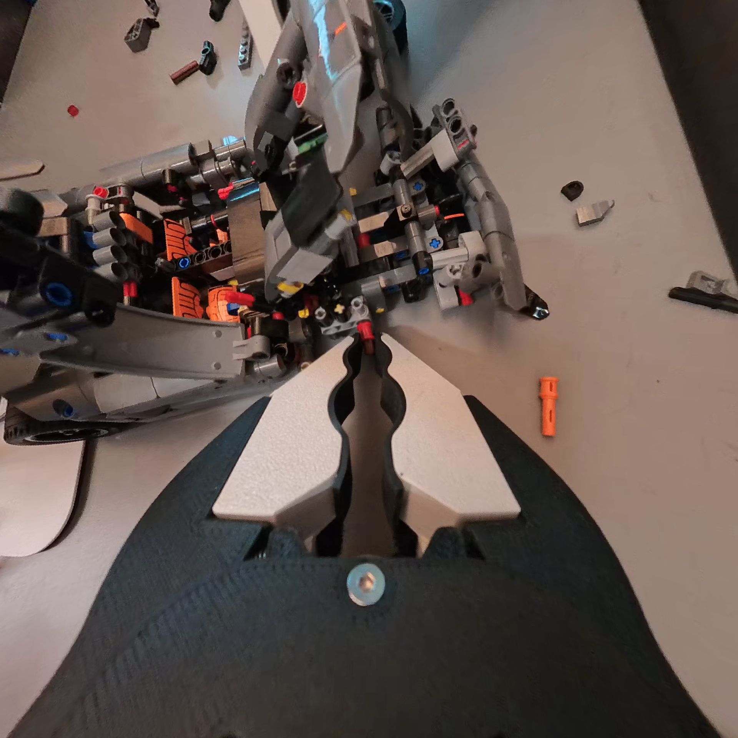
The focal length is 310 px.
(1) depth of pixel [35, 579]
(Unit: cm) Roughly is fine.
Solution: Relative to the camera, pixel [35, 579] sits at a depth of 17cm.
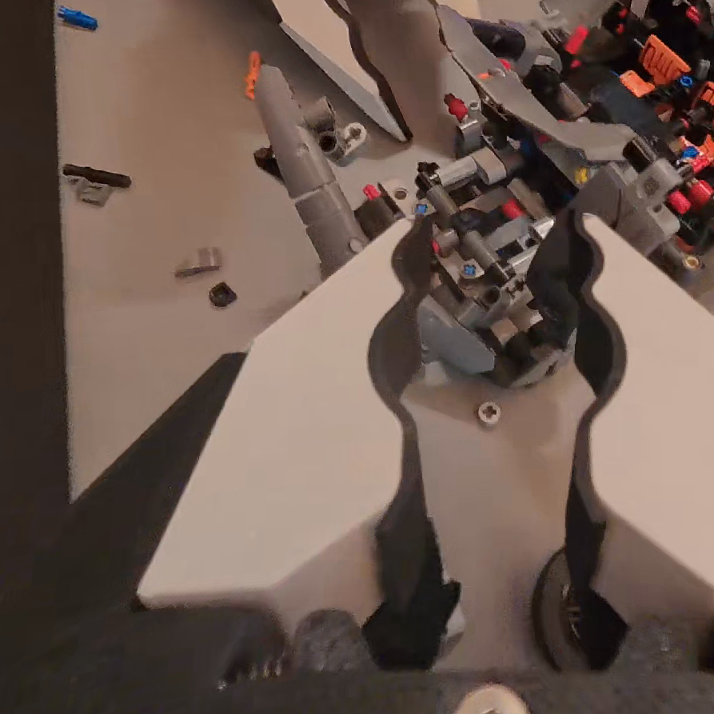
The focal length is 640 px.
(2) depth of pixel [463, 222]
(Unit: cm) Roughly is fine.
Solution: Relative to the camera, pixel [463, 222] sits at a depth of 22cm.
